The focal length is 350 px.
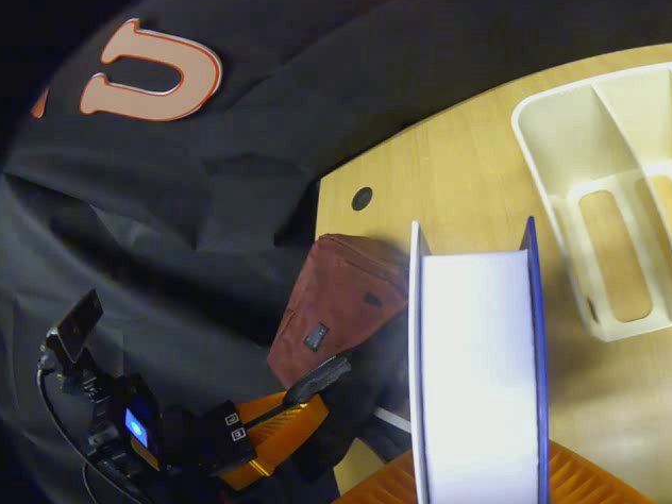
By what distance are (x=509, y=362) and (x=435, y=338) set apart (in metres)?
0.02

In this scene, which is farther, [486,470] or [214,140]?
[214,140]

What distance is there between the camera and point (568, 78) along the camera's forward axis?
432 mm

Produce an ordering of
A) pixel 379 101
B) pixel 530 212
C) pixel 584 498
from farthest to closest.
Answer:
pixel 379 101 > pixel 530 212 > pixel 584 498

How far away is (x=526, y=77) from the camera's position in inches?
19.57

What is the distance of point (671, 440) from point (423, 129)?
71.2 cm

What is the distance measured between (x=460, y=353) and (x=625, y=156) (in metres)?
0.38

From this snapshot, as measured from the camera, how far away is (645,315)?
247 millimetres

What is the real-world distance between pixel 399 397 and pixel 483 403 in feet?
1.25

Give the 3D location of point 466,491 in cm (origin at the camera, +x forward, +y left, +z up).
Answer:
(7.1, -3.0, -7.8)

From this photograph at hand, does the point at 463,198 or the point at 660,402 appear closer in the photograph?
the point at 660,402

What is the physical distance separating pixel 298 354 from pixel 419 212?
332 mm

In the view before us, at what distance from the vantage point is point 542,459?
65 millimetres

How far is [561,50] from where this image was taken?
401 millimetres

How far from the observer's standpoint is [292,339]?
55.3cm

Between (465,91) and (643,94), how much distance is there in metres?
0.40

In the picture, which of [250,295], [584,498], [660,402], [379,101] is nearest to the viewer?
[584,498]

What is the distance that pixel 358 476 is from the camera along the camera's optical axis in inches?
19.82

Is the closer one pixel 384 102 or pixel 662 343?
pixel 662 343

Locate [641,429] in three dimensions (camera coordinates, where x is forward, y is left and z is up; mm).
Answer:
(205, -308, -215)

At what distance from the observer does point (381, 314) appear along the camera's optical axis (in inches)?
17.18

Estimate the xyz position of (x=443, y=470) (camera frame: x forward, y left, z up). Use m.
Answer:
(0.077, -0.025, -0.071)

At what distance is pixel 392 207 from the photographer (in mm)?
619
